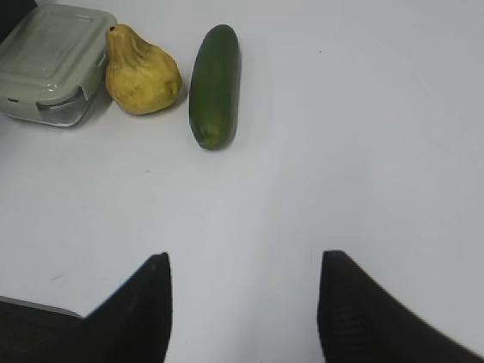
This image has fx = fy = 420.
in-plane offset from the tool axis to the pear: left: 0.092 metres, then up: 0.005 metres
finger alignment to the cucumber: left: 0.023 metres, then up: 0.004 metres
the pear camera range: 0.406 metres
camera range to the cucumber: 0.432 metres
